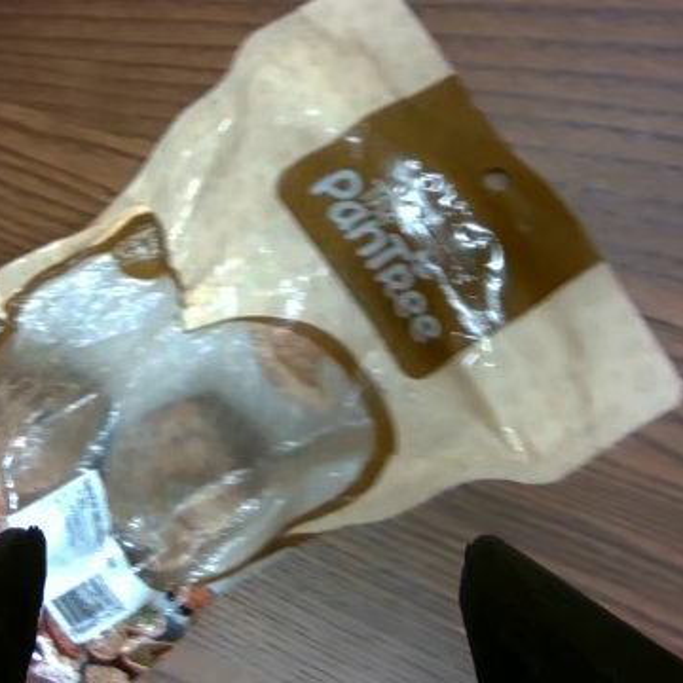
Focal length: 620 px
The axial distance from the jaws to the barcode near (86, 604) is 75 millimeters.
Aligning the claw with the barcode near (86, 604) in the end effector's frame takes 56 millimeters to the left and 92 millimeters down.
